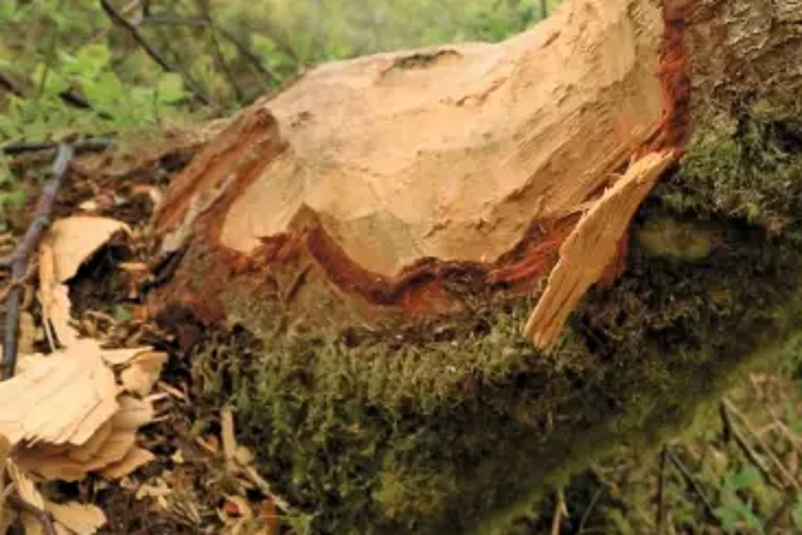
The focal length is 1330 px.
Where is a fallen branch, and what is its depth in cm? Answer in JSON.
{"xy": [27, 253], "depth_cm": 46.5}
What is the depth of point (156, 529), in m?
0.405
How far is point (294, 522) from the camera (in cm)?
42.1
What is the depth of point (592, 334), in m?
0.368
